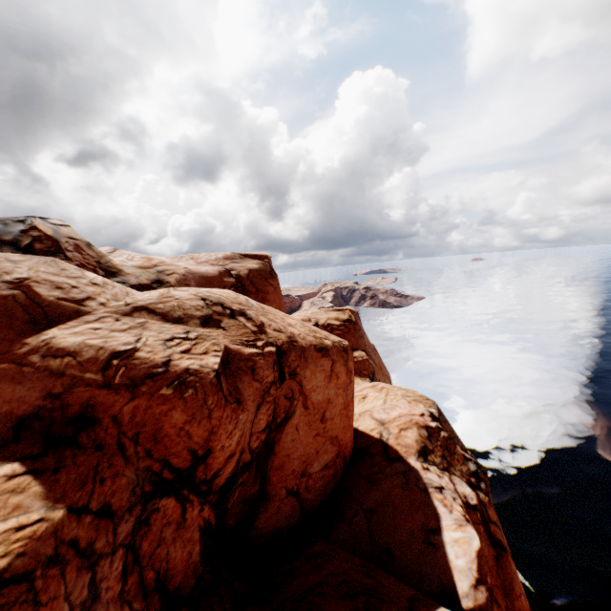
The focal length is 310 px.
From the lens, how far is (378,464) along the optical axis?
1914 cm

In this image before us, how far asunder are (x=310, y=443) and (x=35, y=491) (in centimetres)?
1161

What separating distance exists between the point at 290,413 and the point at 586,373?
68.6m

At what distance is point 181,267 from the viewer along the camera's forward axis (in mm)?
19656

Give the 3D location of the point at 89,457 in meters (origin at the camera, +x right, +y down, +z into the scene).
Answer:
(-6.17, 4.35, 8.72)

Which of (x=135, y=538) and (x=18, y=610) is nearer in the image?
(x=18, y=610)

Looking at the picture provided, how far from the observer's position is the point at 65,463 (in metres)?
8.34

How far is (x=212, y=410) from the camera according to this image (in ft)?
34.4

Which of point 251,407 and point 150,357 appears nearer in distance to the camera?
point 150,357

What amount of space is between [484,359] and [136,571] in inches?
2998

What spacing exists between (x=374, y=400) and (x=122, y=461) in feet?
62.3

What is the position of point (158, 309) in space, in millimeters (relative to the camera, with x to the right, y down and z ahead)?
(-6412, 188, 13367)

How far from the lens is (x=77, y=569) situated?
23.2ft

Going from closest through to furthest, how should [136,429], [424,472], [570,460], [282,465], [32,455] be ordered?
[32,455] < [136,429] < [282,465] < [424,472] < [570,460]

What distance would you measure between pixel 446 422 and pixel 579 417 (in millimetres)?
36496

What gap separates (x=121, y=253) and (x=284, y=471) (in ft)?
54.4

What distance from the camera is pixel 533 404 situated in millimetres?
49438

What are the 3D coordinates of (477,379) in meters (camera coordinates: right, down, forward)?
(33.84, 14.53, 60.00)

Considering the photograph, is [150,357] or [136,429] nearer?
[136,429]

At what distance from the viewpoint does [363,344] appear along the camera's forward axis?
40.7 m

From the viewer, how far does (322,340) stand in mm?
18688

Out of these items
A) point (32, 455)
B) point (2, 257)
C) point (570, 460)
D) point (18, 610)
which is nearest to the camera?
point (18, 610)

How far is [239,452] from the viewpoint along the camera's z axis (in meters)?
11.3
